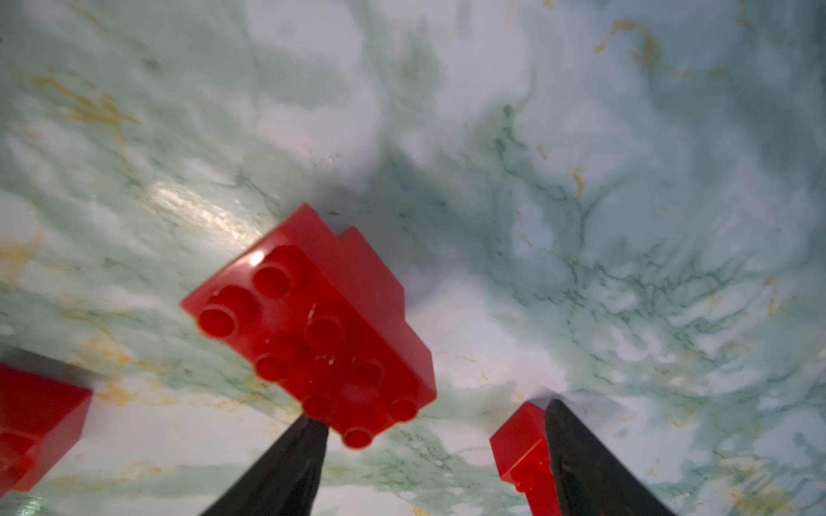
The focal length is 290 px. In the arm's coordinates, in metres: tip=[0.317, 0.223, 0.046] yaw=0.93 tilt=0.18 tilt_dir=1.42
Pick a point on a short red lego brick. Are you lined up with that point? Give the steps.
Short red lego brick: at (302, 305)
Going straight down, the gripper lands at: (414, 346)
Error right in the image ≈ -0.031 m
Error up in the image ≈ 0.047 m
Image right, in the arm's axes = (cos(yaw), sin(yaw)) = (cos(0.93), sin(0.93)) = (0.598, 0.802)
Image up, in the arm's axes = (-sin(yaw), cos(yaw)) = (-0.802, 0.598)
Move = error right × image right + error up × image up = -0.031 × (0.598, 0.802) + 0.047 × (-0.802, 0.598) = (-0.056, 0.003) m
Goal = tip + move = (0.317, 0.223) + (-0.056, 0.003) = (0.261, 0.226) m
Distance to move = √((-0.056)² + 0.003²) = 0.056 m
Lined up (within 0.02 m)? 0.056 ≥ 0.02, so no
